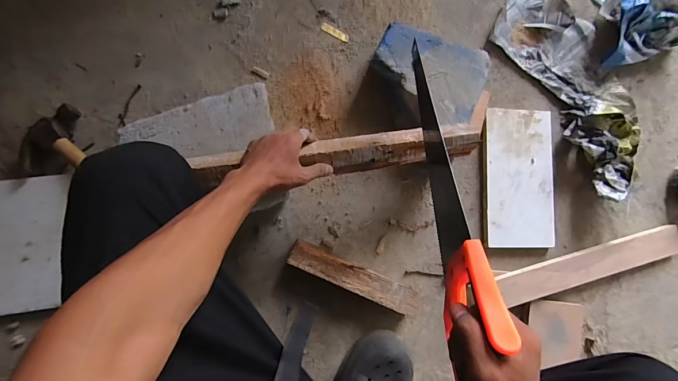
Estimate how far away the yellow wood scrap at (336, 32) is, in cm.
63.9
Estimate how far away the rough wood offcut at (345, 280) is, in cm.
58.8
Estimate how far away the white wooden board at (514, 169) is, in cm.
64.8
